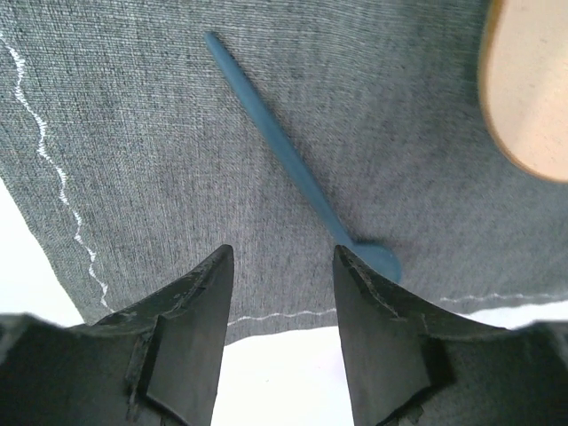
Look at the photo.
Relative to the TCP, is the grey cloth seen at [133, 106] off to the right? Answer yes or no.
No
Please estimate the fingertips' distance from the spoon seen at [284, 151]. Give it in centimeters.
About 4.4cm.
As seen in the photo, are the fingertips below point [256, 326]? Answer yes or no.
No.
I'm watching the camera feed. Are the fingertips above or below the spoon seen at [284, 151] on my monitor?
The fingertips appear below the spoon seen at [284, 151] in the camera image.
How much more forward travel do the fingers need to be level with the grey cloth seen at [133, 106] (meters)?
About 0.035m, forward only.
